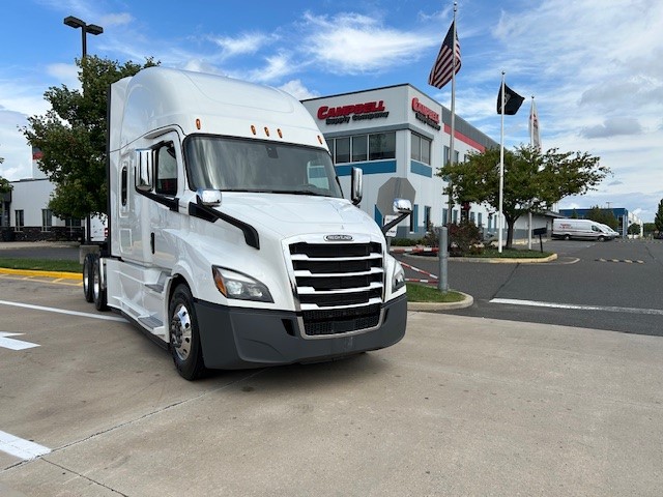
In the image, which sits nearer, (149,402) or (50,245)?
(149,402)

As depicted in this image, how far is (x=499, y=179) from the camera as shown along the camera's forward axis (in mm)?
23641

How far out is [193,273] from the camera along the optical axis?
4.93 metres

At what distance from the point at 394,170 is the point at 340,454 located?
2776cm

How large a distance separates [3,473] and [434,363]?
421cm

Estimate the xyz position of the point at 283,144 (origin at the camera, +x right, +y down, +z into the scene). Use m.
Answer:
(-0.56, -1.22, 6.05)

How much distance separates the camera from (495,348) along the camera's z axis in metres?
6.76

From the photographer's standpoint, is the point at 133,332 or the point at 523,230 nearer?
the point at 133,332

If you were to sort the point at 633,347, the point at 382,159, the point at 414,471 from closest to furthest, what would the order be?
1. the point at 414,471
2. the point at 633,347
3. the point at 382,159

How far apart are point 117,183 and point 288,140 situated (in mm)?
3315

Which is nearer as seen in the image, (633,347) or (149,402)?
(149,402)

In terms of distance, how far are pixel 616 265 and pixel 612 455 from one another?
62.6ft

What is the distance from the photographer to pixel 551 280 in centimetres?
1498

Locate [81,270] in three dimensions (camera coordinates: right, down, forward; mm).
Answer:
(-7289, 649, 15031)

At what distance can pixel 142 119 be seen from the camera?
6727 millimetres

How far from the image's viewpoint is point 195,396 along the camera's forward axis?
4824 millimetres

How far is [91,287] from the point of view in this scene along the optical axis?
9.86 meters

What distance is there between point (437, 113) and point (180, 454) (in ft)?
109

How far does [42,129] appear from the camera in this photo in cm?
1495

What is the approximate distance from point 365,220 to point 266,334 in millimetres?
1656

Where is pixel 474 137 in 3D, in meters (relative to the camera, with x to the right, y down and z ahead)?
(12.49, -9.69, 44.91)

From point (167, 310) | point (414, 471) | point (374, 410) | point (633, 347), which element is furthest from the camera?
point (633, 347)

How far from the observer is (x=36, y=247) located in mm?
30312
